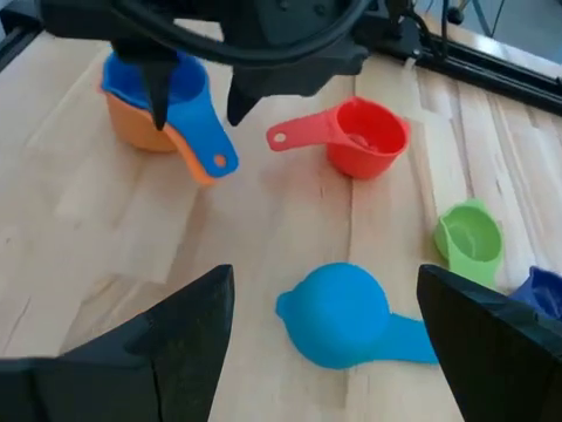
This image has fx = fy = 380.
Q1. If something were placed exactly halfway between the handle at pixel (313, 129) and the green cup, would it appear to the right of the handle?
A1. Yes

Q2. Pushed sideways the long way to the frame's border, which border does the green cup hit, right or left?
A2. Left

Q3. If a waterline drawn on the image rose steadily from its bottom edge, which of the handle or the green cup would it reach first?
A3. The green cup

